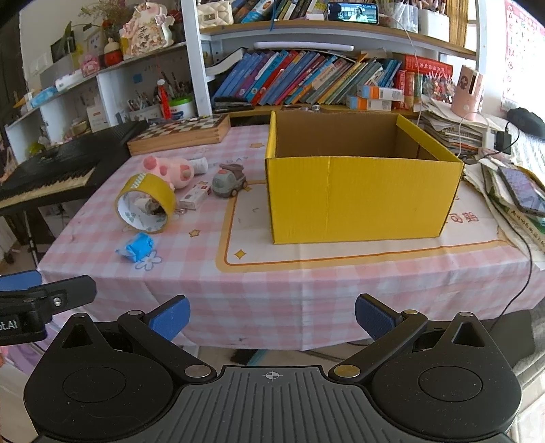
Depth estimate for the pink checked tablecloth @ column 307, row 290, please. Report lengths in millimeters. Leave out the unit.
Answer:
288
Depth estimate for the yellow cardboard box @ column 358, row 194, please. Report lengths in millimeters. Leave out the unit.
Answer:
272
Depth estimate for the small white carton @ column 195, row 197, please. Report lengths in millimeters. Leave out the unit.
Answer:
405
